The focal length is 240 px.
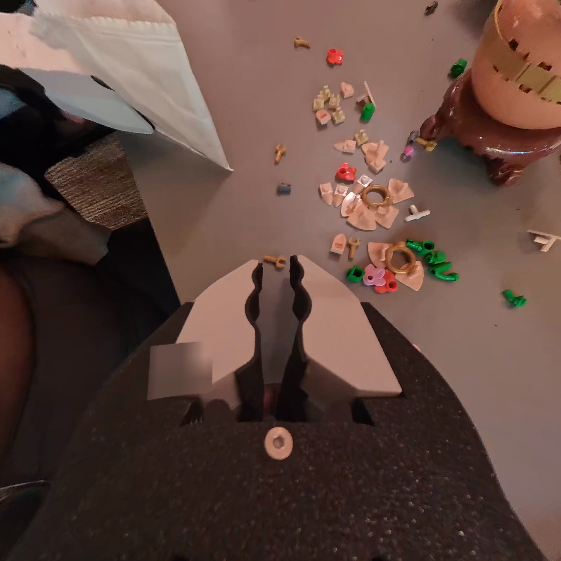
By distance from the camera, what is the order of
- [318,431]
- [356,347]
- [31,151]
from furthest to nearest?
[31,151] → [356,347] → [318,431]

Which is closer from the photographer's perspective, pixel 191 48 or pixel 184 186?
pixel 184 186

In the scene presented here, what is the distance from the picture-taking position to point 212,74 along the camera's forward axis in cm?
20.4

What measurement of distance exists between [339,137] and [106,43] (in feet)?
0.474

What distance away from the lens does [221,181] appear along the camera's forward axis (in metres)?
0.175

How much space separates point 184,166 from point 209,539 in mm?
201

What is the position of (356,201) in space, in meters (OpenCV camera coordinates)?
(0.051, -0.053, 0.158)

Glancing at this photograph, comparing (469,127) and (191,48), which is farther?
(191,48)

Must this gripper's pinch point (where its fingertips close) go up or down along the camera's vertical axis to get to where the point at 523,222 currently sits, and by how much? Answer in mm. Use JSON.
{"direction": "up", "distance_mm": 28}

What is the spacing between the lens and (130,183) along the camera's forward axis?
103.1cm

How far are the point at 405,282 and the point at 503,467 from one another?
105 millimetres

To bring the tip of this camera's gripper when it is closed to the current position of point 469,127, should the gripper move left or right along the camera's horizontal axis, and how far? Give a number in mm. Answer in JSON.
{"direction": "right", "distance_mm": 121}

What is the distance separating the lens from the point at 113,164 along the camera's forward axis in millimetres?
1063

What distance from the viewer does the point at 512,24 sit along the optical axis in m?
0.111

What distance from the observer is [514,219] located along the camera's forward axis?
15.7 centimetres

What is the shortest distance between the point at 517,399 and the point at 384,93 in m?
0.229

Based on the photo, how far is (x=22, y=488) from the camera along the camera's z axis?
165 millimetres

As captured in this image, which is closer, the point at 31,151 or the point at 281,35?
the point at 281,35

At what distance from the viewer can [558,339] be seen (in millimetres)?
136

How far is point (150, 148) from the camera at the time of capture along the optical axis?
0.606ft

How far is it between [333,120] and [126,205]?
3.590ft

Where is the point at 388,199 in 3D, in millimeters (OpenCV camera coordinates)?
(73, -55, 159)

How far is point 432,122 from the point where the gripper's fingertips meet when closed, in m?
0.147

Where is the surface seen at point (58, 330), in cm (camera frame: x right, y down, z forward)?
(-18.7, 4.3, 19.9)

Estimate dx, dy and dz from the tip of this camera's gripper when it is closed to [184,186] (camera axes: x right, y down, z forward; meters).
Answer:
(-0.070, -0.059, 0.031)

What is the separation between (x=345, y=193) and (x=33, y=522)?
0.599ft

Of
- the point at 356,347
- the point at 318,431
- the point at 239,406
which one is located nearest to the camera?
the point at 318,431
